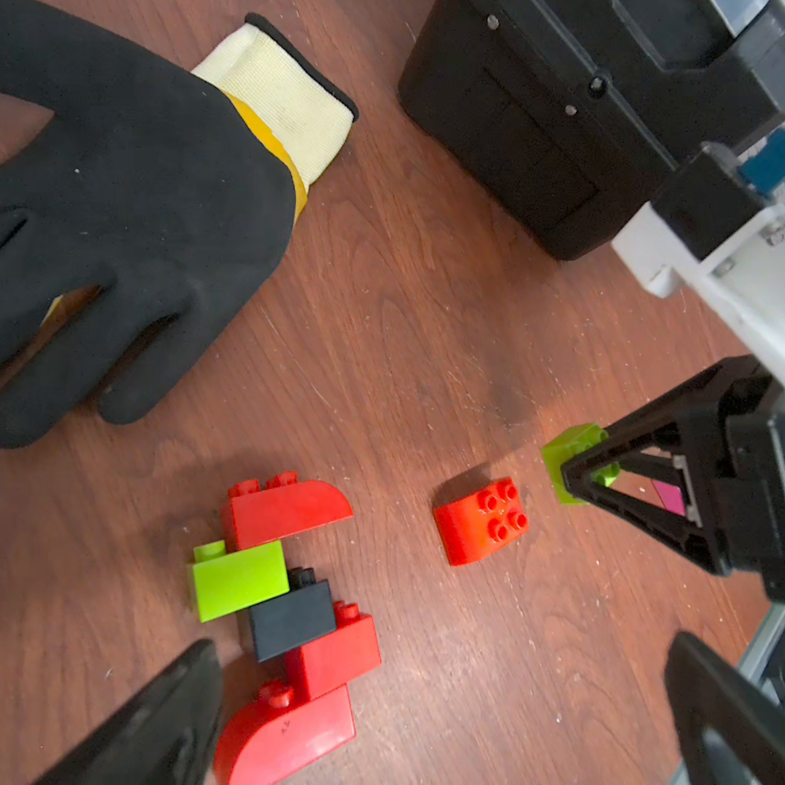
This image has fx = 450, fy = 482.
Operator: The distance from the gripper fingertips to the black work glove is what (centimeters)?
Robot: Distance from the claw tips to the black work glove is estimated at 21.9 cm.
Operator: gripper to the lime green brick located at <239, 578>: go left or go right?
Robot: To center on the lime green brick located at <239, 578>, the arm must translate left.
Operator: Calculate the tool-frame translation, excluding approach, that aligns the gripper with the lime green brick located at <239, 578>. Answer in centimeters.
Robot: To center the lime green brick located at <239, 578> on the tool axis, the gripper moves 7.8 cm to the left and 4.7 cm down.
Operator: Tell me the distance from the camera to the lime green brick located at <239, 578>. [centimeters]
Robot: Looking through the camera, the lime green brick located at <239, 578> is about 17.0 cm away.
